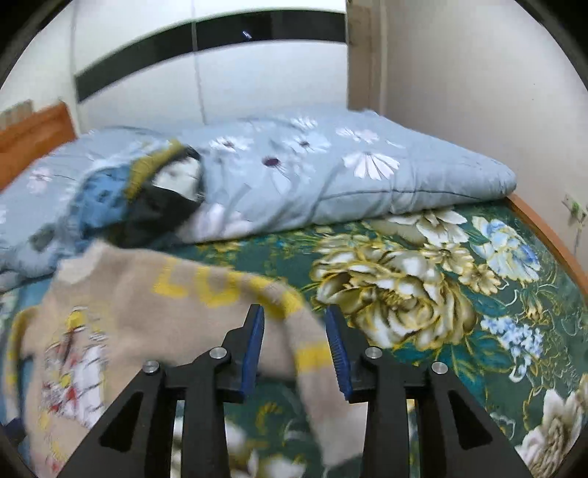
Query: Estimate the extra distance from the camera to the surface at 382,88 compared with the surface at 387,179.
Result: ~196.3 centimetres
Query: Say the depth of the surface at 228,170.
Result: ~39.9 centimetres
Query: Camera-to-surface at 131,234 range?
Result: ~28.5 centimetres
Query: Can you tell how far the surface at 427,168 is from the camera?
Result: ~36.9 centimetres
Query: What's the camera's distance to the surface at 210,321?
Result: ~19.0 centimetres
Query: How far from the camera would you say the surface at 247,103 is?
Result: ~127.2 centimetres
